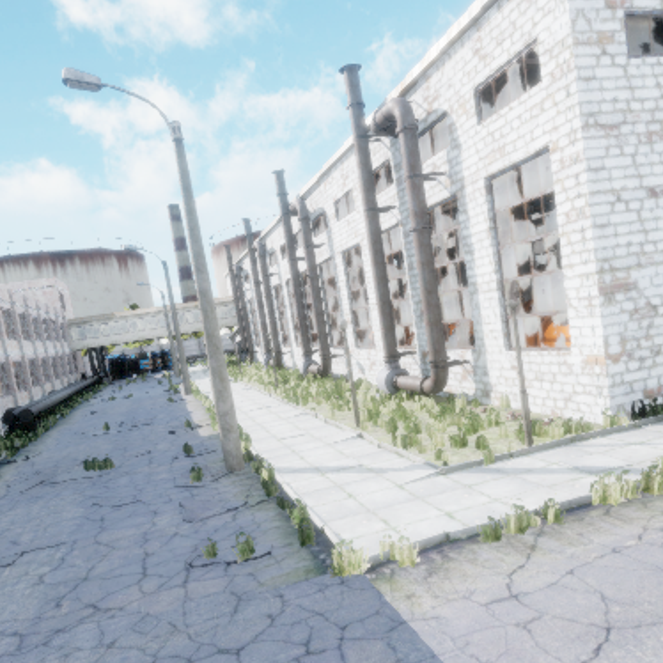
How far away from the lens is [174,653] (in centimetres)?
629

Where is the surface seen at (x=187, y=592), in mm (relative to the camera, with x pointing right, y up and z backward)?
(-2087, -3789, -7827)

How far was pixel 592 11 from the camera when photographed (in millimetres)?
13603

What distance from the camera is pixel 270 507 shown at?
11.2m

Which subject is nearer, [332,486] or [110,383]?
[332,486]

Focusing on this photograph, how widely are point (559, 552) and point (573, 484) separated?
2796 mm

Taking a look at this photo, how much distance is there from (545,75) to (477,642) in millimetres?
13212

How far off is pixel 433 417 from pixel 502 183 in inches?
297

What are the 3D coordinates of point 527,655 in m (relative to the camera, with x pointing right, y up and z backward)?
(1.94, -3.22, -5.41)

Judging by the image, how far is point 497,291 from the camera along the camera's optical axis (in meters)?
17.3

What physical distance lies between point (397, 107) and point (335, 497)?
13370 mm

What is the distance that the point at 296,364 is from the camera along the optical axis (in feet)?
144

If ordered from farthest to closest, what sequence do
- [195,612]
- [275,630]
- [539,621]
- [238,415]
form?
[238,415] → [195,612] → [275,630] → [539,621]

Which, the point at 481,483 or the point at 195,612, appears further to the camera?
the point at 481,483

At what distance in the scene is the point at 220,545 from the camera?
9486 mm

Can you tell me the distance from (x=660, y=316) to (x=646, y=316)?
422 mm

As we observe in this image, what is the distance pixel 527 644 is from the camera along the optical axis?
18.3 feet

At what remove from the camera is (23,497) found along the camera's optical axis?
49.9ft

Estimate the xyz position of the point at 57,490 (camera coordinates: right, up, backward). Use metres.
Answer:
(-7.74, -4.52, -15.46)

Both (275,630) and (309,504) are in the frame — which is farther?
(309,504)

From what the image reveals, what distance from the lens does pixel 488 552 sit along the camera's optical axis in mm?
7807

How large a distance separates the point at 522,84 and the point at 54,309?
4926cm

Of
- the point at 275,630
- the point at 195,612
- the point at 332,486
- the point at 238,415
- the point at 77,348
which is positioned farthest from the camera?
the point at 77,348
